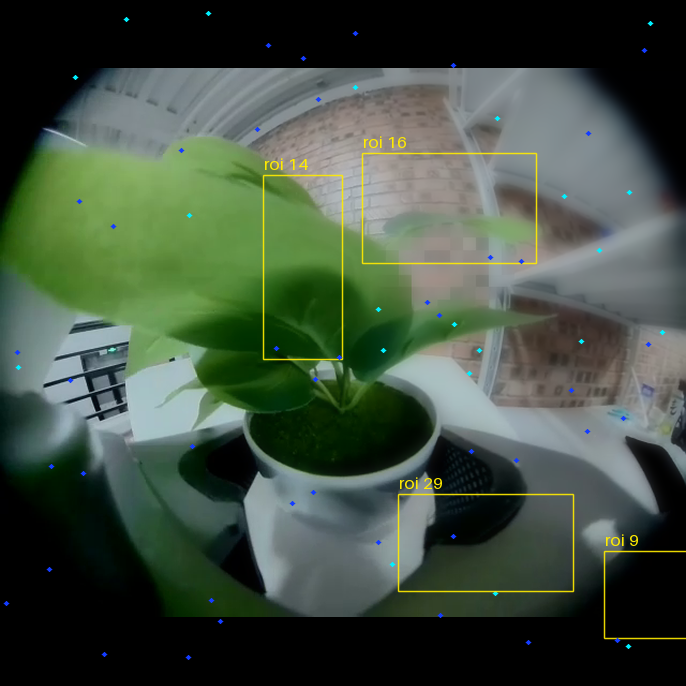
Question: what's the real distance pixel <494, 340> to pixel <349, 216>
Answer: approx. 661 millimeters

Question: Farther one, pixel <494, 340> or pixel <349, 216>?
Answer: pixel <349, 216>

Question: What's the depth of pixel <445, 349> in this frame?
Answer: approx. 486 millimeters

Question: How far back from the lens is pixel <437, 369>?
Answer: approx. 394 millimeters

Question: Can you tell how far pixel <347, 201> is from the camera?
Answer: approx. 524 millimeters

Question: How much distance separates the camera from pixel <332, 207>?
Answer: approx. 551 millimeters

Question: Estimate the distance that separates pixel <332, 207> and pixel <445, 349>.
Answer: approx. 692 millimeters

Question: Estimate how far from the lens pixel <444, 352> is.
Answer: approx. 489 millimeters

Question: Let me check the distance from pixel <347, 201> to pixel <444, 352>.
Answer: approx. 675 millimeters

